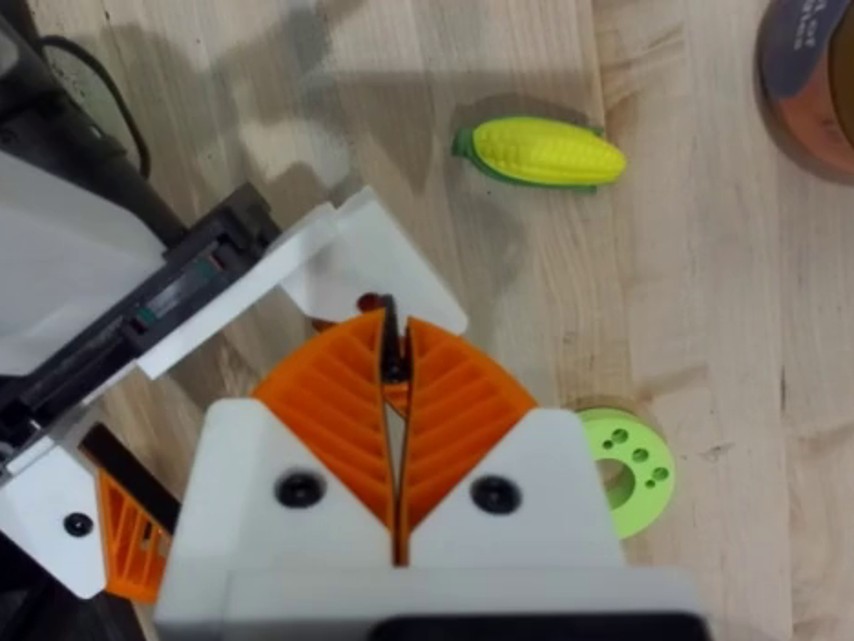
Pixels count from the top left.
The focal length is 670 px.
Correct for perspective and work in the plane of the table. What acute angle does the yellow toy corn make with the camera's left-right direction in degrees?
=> 7
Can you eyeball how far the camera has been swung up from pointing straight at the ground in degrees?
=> 18
